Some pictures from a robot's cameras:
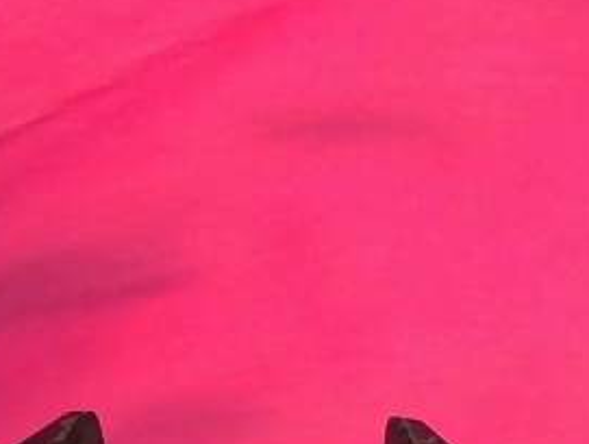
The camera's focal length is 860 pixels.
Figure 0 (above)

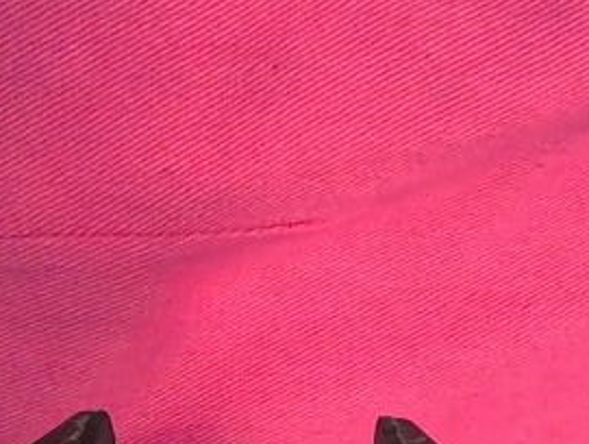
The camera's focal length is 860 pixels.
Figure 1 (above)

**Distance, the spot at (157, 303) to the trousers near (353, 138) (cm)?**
6.4

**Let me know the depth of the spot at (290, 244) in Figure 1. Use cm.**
21.6

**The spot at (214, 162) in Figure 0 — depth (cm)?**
21.6

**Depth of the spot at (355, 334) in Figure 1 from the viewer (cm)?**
22.6

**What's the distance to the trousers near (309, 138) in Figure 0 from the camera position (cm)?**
21.9

